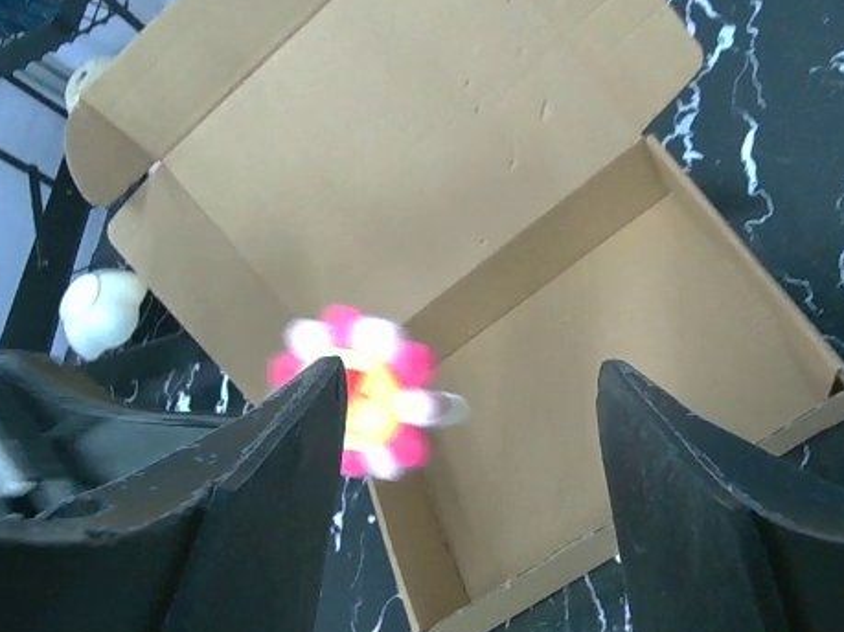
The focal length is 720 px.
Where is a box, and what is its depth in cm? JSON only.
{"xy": [387, 111], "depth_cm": 44.2}
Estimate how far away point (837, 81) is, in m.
0.44
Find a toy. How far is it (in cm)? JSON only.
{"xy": [394, 408], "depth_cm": 26.3}
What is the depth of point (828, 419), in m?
0.35
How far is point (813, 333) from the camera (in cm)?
33.0
